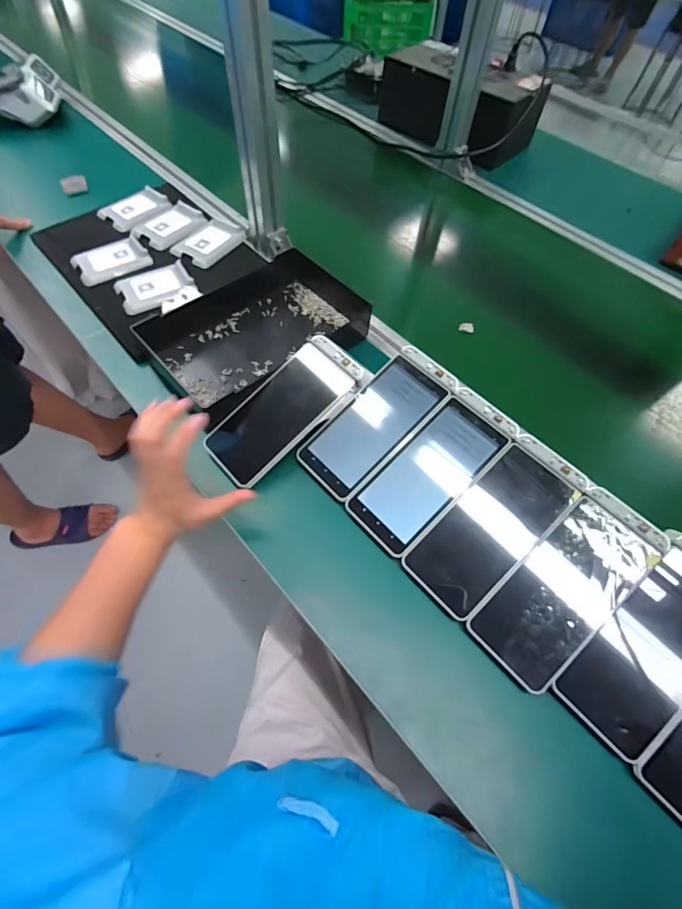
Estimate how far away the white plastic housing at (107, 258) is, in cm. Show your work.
Opposite edges: (78, 273), (147, 249)
Physical span parallel to the image plane ≈ 11.2 cm
Span in the image = sqrt((147 - 78)^2 + (273 - 249)^2) = 73 px
Focal length ≈ 410 px
Depth = focal length * physical span / span in the image = 410 * 11.2 / 73 = 62.9 cm
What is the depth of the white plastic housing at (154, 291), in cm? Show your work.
Opposite edges: (122, 304), (193, 278)
Physical span parallel to the image plane ≈ 10.9 cm
Span in the image = sqrt((193 - 122)^2 + (304 - 278)^2) = 76 px
Depth = focal length * physical span / span in the image = 410 * 10.9 / 76 = 58.8 cm
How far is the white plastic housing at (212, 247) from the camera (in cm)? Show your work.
Opposite edges: (170, 250), (246, 236)
Physical span parallel to the image plane ≈ 12.3 cm
Span in the image = sqrt((246 - 170)^2 + (250 - 236)^2) = 77 px
Depth = focal length * physical span / span in the image = 410 * 12.3 / 77 = 65.5 cm
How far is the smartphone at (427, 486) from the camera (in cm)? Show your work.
Opposite edges: (484, 419), (370, 535)
Physical span parallel to the image plane ≈ 17.1 cm
Span in the image = sqrt((484 - 370)^2 + (535 - 419)^2) = 163 px
Depth = focal length * physical span / span in the image = 410 * 17.1 / 163 = 43.0 cm
